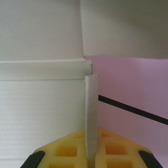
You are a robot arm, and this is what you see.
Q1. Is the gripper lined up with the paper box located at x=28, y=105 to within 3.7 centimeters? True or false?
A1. False.

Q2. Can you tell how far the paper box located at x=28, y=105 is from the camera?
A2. Roughly 11.0 centimeters.

